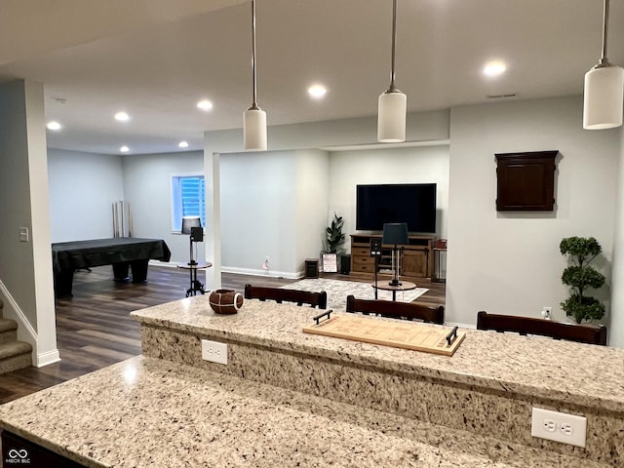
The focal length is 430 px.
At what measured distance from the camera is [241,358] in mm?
1540

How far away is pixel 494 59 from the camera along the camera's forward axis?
315 centimetres

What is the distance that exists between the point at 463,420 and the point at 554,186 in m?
3.91

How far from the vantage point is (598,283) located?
3.98 metres

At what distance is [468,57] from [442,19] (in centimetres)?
74

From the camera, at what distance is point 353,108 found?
193 inches

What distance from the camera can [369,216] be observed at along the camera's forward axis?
8.77 metres

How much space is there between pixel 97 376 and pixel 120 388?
0.55 ft

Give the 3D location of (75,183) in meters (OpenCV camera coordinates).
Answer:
(-5.09, -1.08, 9.23)

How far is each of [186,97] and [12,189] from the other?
1808mm

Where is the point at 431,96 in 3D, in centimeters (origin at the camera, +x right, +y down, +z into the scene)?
(119, -137, 427)

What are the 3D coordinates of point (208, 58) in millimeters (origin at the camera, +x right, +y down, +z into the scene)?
(-759, -1287, 3137)

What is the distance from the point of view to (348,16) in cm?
242

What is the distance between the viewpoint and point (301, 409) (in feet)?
4.32

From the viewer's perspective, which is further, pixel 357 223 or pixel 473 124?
pixel 357 223

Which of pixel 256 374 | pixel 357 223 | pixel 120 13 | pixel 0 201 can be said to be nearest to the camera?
pixel 256 374

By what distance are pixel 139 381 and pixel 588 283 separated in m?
4.05

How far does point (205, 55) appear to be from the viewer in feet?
10.1

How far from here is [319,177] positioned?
8906mm

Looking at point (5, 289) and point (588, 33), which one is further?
point (5, 289)

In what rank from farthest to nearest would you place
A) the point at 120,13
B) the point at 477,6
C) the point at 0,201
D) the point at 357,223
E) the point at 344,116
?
the point at 357,223, the point at 344,116, the point at 0,201, the point at 477,6, the point at 120,13

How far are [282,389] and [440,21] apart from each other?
86.9 inches

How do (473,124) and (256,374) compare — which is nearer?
(256,374)
